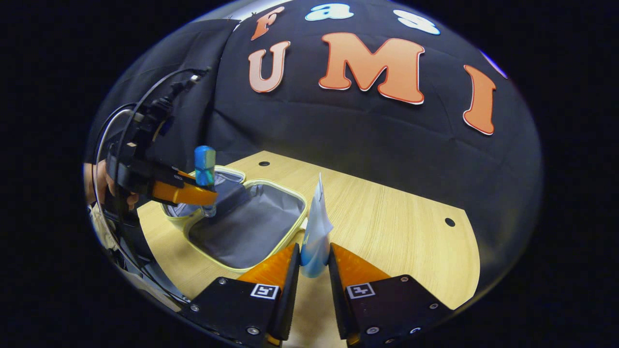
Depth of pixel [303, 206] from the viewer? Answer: 38.8 cm
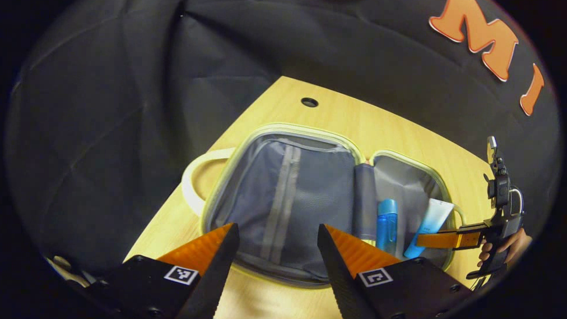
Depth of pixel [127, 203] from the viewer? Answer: 64.7 cm
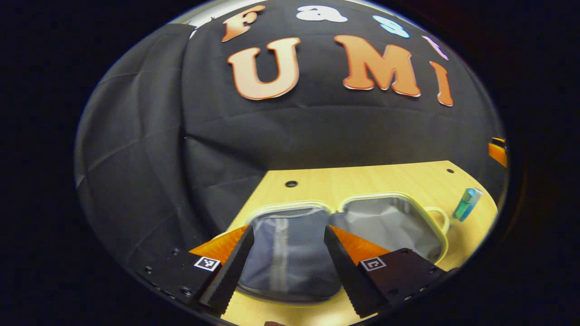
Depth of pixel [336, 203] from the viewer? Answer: 43.3 cm
